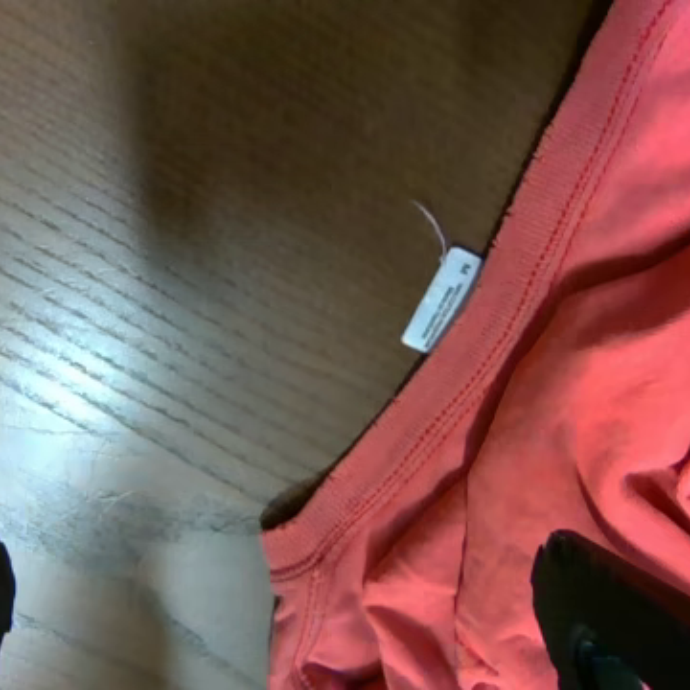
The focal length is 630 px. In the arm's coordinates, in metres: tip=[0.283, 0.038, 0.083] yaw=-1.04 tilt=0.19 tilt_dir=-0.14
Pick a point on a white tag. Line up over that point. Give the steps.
White tag: at (447, 294)
Spot straight below the gripper: (234, 364)
Error right in the picture ≈ 0.062 m
Error up in the picture ≈ 0.021 m
Picture right, in the arm's axes = (cos(yaw), sin(yaw)) = (cos(-1.04), sin(-1.04)) = (0.506, -0.862)
Picture up, in the arm's axes = (-sin(yaw), cos(yaw)) = (0.862, 0.506)
Move = error right * picture right + error up * picture up = 0.062 * (0.506, -0.862) + 0.021 * (0.862, 0.506) = (0.049, -0.043) m
New position = tip + move = (0.283, 0.038) + (0.049, -0.043) = (0.332, -0.005) m
Distance to move = sqrt(0.049^2 + (-0.043)^2) = 0.065 m
Already lined up (within 0.02 m)? 0.065 >= 0.02, so no
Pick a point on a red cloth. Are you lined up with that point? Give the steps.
Red cloth: at (639, 405)
Spot straight below the gripper: (234, 364)
Error right in the picture ≈ 0.110 m
Error up in the picture ≈ -0.004 m
Picture right, in the arm's axes = (cos(yaw), sin(yaw)) = (cos(-1.04), sin(-1.04)) = (0.506, -0.862)
Picture up, in the arm's axes = (-sin(yaw), cos(yaw)) = (0.862, 0.506)
Move = error right * picture right + error up * picture up = 0.110 * (0.506, -0.862) + (-0.004) * (0.862, 0.506) = (0.052, -0.097) m
New position = tip + move = (0.283, 0.038) + (0.052, -0.097) = (0.335, -0.059) m
Distance to move = sqrt(0.052^2 + (-0.097)^2) = 0.110 m
Lined up (within 0.02 m)? 0.110 >= 0.02, so no
